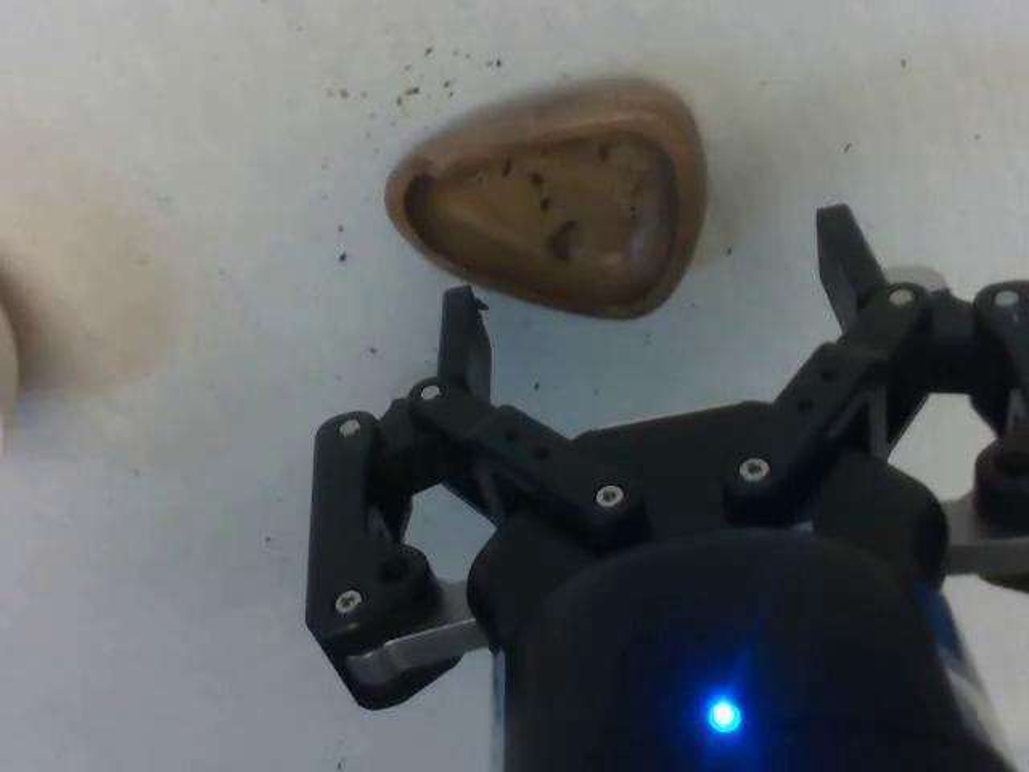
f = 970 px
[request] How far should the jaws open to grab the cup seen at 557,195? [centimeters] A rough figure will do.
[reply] 7 centimeters.
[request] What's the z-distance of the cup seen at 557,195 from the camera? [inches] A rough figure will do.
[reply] 12 inches.
